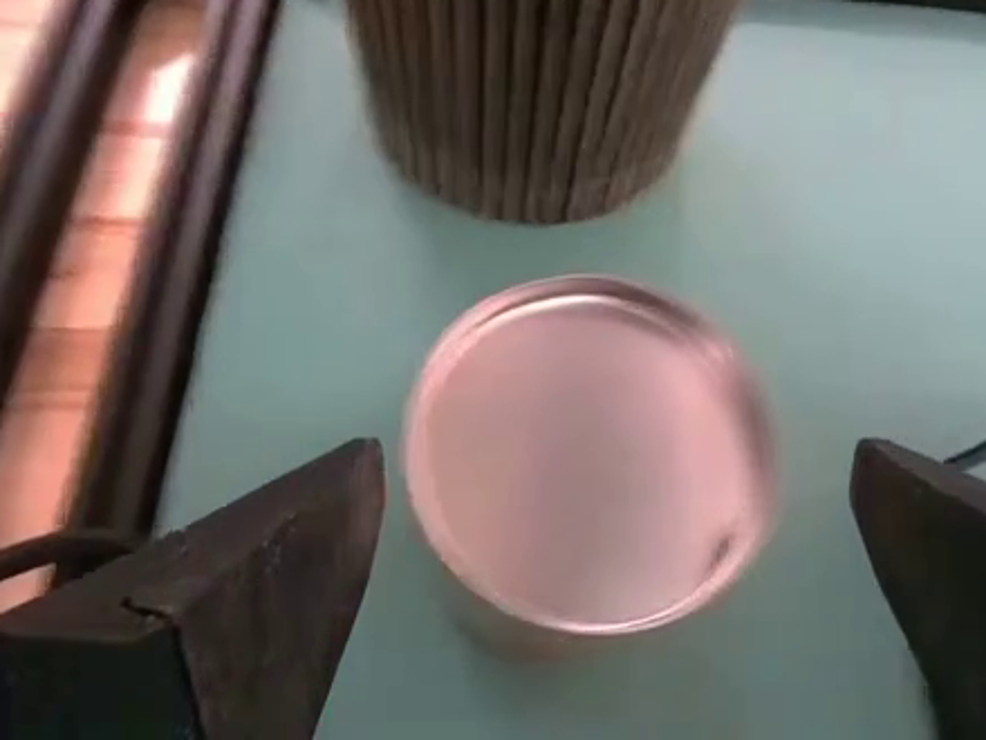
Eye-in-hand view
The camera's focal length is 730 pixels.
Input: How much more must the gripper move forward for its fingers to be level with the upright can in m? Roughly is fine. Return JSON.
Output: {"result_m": 0.02}
